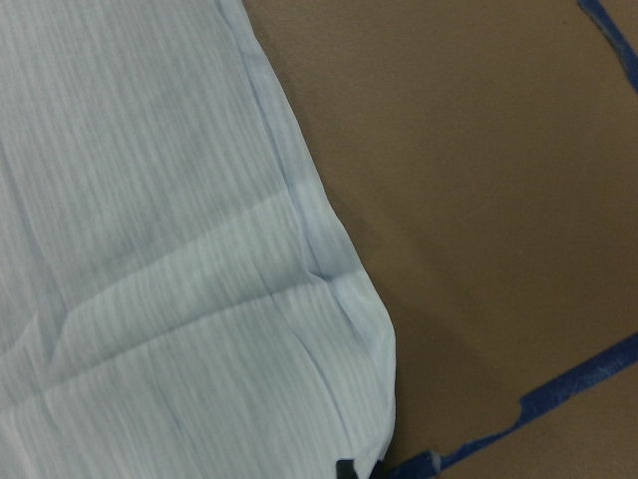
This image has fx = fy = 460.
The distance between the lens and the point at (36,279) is 7.9 inches.
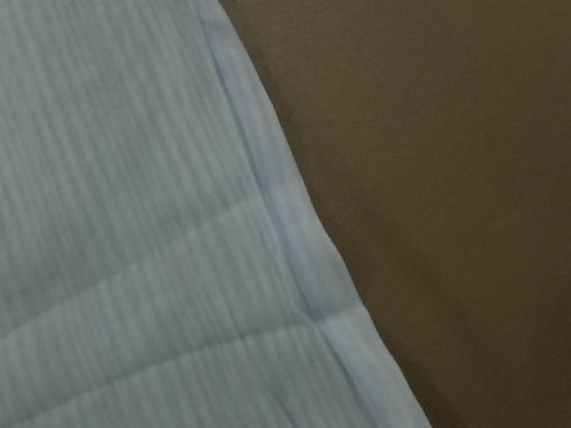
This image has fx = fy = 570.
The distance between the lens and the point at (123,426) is 7.1 inches.
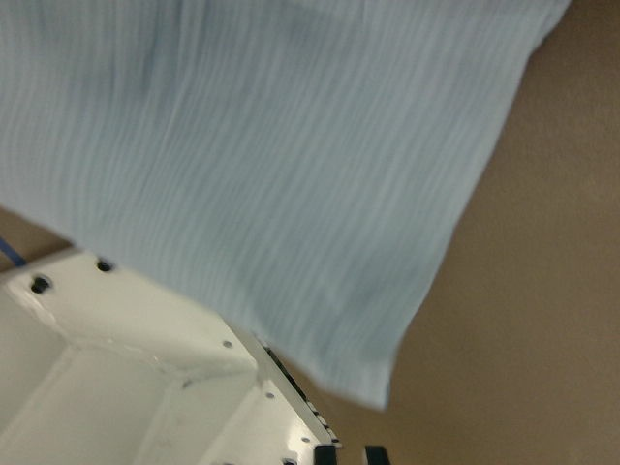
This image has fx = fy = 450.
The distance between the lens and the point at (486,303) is 9.1 inches.
